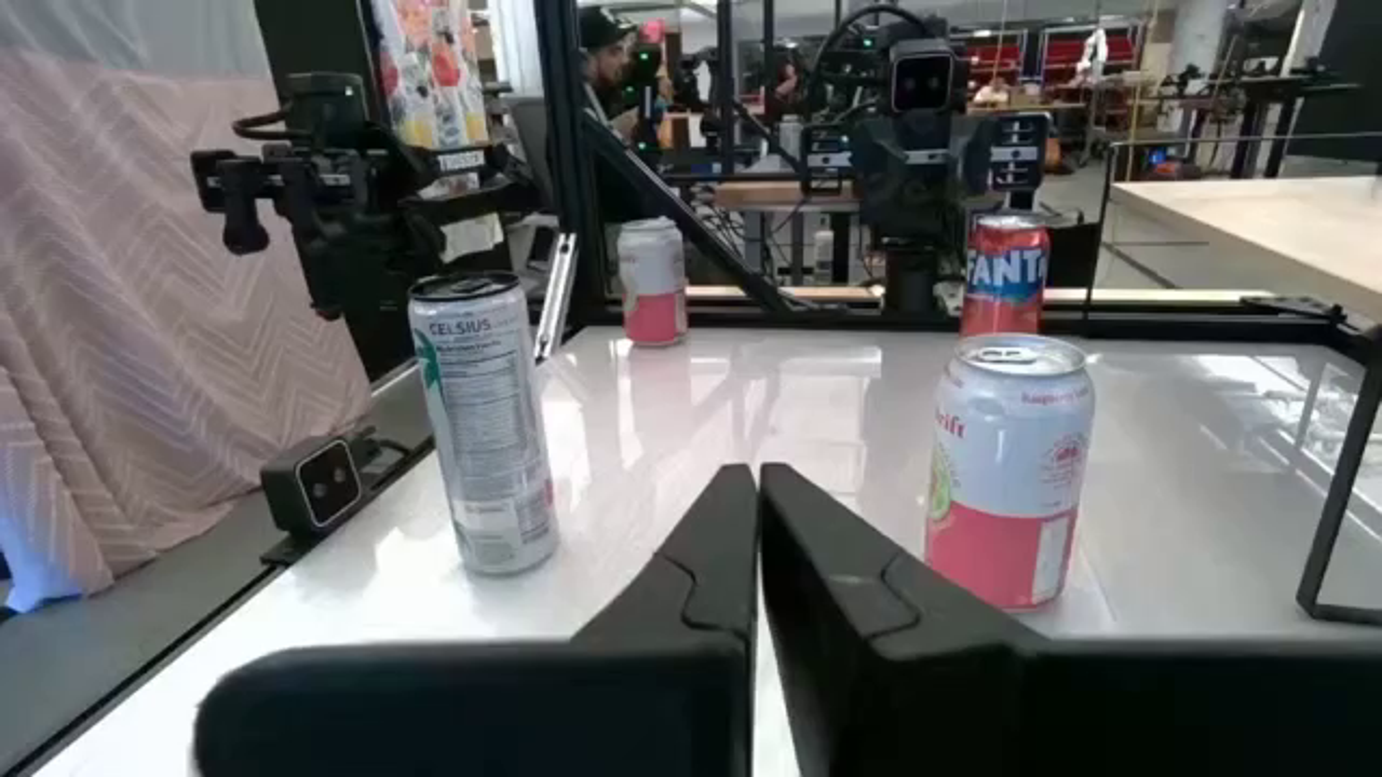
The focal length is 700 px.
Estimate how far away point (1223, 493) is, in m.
0.41
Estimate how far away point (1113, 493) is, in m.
0.42
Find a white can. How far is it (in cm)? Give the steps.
Location: (651, 238)
Edges: (648, 221), (657, 344)
Span in pixels = √((657 − 648)² + (344 − 221)²) = 123 px
Actual span ≈ 12.3 cm
Depth = focal length × actual span / span in pixels = 700 × 12.3 / 123 = 70.0 cm
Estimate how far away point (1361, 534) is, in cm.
36.9
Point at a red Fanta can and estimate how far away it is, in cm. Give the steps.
Location: (1009, 240)
Edges: (968, 272), (1043, 279)
Span in pixels = √((1043 − 968)² + (279 − 272)²) = 75 px
Actual span ≈ 6.1 cm
Depth = focal length × actual span / span in pixels = 700 × 6.1 / 75 = 56.9 cm
